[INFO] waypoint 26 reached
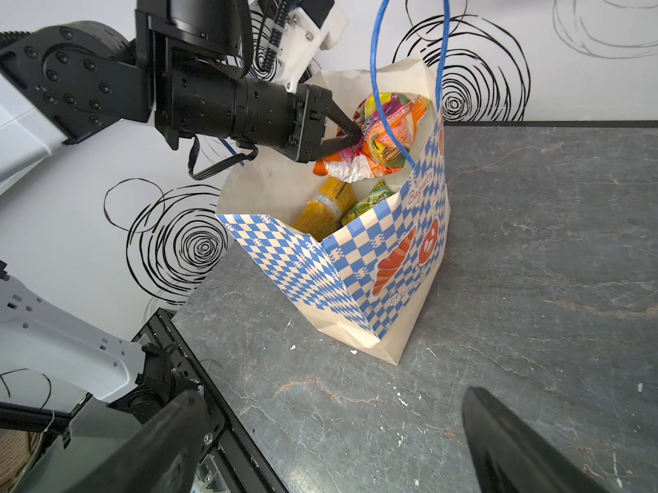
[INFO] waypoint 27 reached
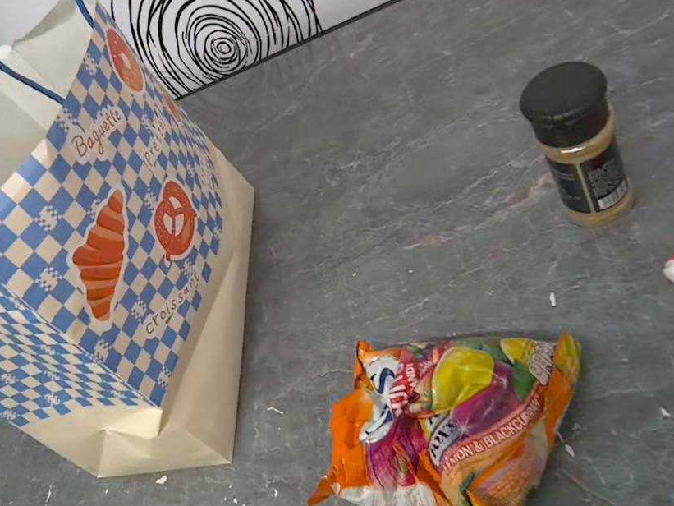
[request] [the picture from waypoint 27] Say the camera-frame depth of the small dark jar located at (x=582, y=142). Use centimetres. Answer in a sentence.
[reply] From where the picture was taken, the small dark jar located at (x=582, y=142) is about 35.0 centimetres away.
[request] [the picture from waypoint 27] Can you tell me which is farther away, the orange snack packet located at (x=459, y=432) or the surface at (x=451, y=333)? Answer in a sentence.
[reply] Given the orange snack packet located at (x=459, y=432) and the surface at (x=451, y=333), the farther one from the lens is the surface at (x=451, y=333).
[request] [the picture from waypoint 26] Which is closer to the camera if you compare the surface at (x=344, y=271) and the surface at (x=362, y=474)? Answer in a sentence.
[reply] Of the surface at (x=344, y=271) and the surface at (x=362, y=474), the shallower in depth is the surface at (x=344, y=271).
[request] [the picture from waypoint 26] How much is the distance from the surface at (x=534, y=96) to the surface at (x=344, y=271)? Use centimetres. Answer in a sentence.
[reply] Measured point to point, the surface at (x=534, y=96) and the surface at (x=344, y=271) are 57.1 centimetres apart.
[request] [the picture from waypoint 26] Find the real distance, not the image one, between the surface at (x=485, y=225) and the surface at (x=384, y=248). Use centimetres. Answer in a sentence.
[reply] Going straight from the surface at (x=485, y=225) to the surface at (x=384, y=248) covers 30.3 centimetres.
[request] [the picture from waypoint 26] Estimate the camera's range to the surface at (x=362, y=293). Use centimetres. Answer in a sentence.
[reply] The distance between the camera and the surface at (x=362, y=293) comes out to 26.0 centimetres.
